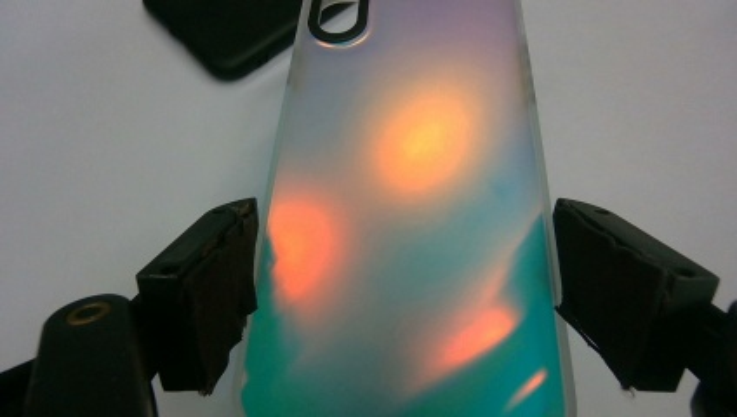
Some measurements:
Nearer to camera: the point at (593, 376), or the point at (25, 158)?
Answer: the point at (593, 376)
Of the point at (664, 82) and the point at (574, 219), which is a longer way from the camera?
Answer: the point at (664, 82)
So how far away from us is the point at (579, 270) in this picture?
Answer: about 76mm
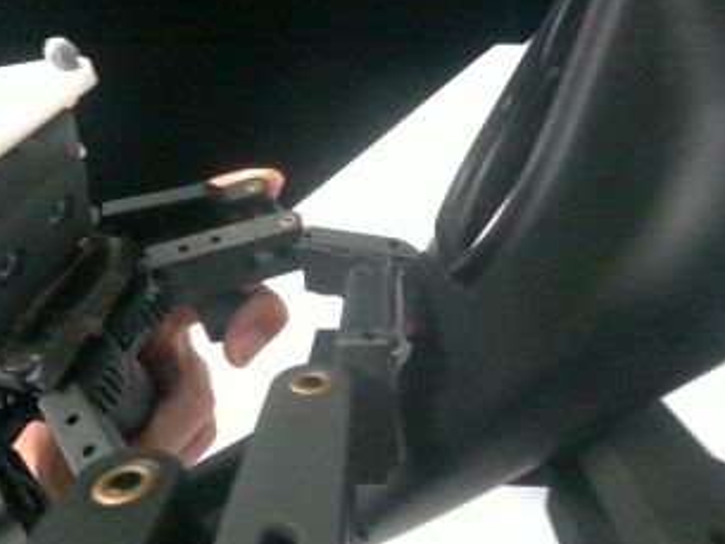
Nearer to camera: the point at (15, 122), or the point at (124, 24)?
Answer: the point at (15, 122)
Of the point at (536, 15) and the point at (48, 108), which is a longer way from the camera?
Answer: the point at (536, 15)
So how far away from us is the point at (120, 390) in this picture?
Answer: about 142mm
